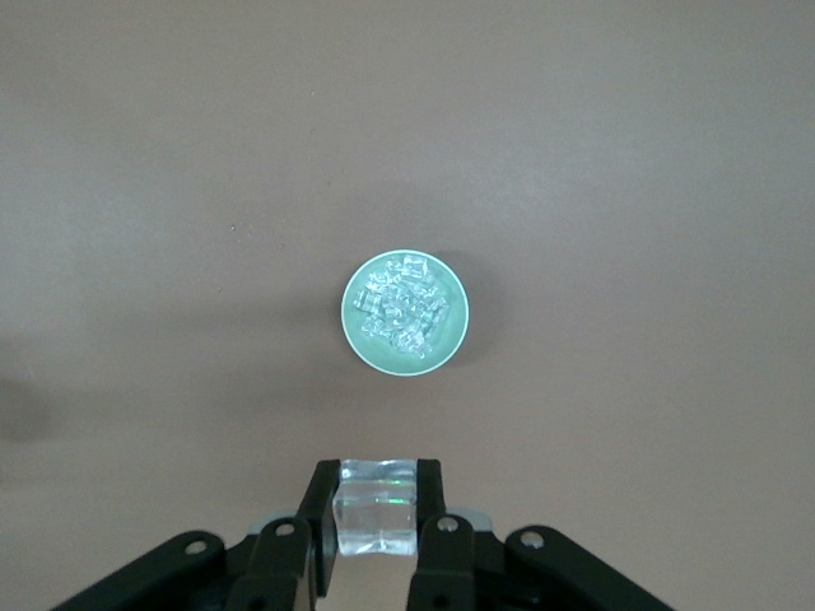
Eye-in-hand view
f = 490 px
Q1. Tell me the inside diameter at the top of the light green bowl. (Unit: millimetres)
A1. 126

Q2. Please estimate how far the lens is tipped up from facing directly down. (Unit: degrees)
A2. 9

